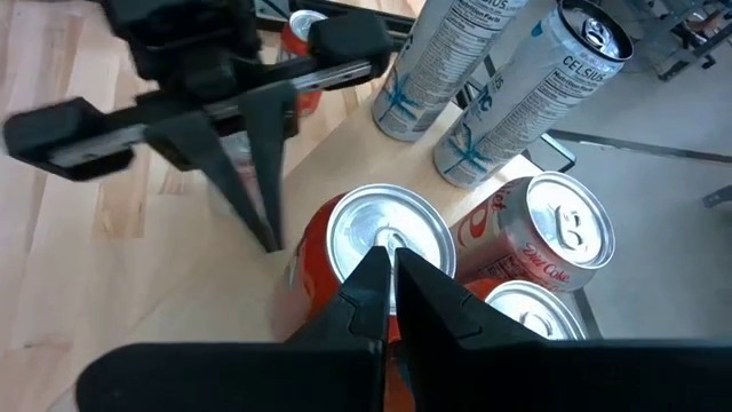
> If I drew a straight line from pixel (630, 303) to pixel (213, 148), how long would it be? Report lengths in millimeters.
I get 2020 mm.
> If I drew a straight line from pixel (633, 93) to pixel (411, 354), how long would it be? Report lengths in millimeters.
I get 3229 mm.
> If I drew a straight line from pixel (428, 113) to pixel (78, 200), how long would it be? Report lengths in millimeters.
I get 343 mm.
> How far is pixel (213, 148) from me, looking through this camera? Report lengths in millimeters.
178 mm.
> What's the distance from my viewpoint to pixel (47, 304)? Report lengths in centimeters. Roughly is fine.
Around 31 cm.
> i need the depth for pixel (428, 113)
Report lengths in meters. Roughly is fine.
It's 0.30 m away.
